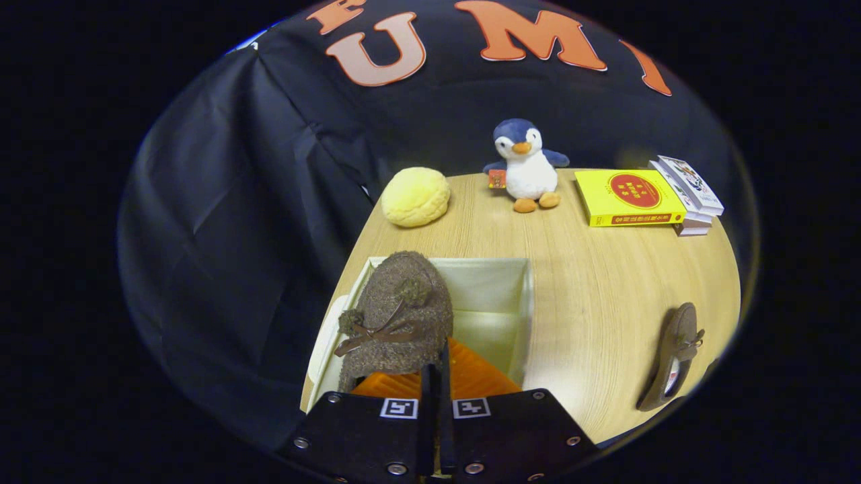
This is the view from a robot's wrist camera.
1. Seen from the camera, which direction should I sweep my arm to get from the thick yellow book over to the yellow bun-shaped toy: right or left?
left
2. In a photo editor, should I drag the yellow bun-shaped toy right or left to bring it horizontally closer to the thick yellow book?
right
